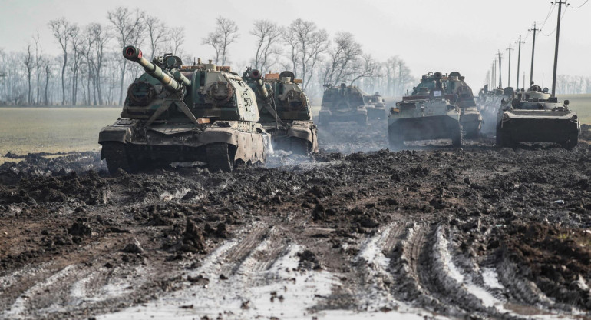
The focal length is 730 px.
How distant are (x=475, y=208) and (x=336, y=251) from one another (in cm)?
328

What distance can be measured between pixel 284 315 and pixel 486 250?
111 inches

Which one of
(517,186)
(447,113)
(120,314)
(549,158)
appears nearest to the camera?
(120,314)

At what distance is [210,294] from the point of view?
5.69m

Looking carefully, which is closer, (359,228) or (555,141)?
(359,228)

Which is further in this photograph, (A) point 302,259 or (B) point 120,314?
(A) point 302,259

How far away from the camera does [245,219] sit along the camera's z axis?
9.38 m

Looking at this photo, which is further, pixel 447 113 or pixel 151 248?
pixel 447 113

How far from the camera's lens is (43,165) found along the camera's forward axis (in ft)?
64.1

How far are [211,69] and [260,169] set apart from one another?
283cm

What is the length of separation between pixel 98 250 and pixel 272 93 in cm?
1354

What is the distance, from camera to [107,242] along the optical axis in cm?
788

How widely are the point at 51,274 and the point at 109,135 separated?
8477mm

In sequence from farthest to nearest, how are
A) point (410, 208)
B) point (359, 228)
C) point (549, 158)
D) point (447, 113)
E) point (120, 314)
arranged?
point (447, 113) > point (549, 158) > point (410, 208) > point (359, 228) > point (120, 314)

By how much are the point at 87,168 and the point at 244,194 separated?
7.79m

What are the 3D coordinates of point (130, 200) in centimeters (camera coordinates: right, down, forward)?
(-254, 62, 1127)

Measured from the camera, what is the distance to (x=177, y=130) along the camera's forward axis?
15.0m

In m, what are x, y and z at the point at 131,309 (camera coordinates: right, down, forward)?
(-1.19, 1.08, 5.29)

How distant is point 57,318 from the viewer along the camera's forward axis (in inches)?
200

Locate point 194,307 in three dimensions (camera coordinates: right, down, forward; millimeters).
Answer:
(-737, 1074, 5328)

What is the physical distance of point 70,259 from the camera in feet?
23.1

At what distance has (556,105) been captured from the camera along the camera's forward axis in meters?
22.5

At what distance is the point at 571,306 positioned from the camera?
5094 mm
